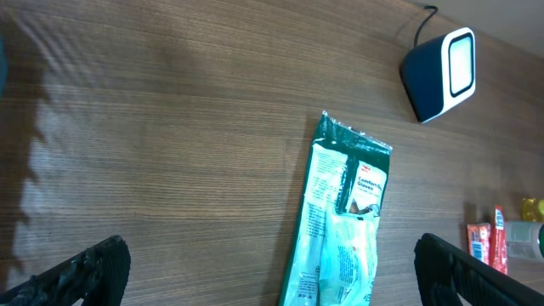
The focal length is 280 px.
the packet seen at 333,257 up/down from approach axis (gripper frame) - 0.17 meters down.
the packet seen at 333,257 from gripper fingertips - 0.25 meters.
